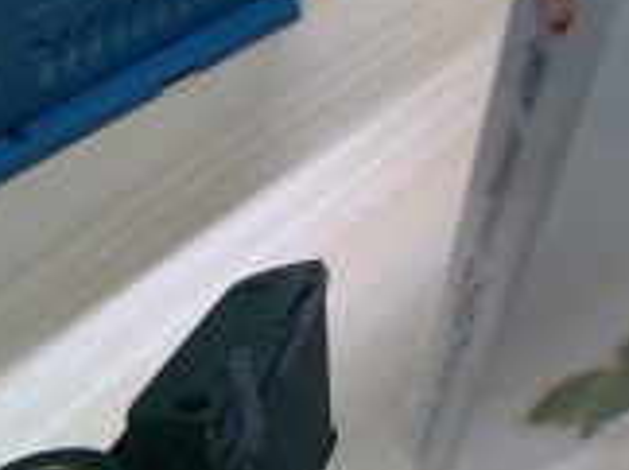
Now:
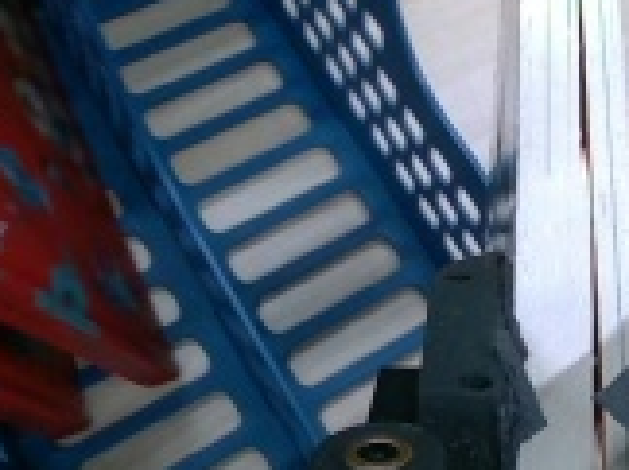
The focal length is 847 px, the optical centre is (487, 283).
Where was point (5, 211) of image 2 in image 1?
out of view
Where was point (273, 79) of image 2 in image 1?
out of view
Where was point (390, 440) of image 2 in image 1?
on the gripper
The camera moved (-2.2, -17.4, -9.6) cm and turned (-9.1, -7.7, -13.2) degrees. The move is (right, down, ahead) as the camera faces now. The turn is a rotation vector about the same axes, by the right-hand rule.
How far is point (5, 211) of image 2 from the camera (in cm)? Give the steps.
In image 1: out of view, so can't triangulate
Depth ≈ 20.9 cm
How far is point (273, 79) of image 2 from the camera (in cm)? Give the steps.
In image 1: out of view, so can't triangulate
Depth ≈ 35.9 cm
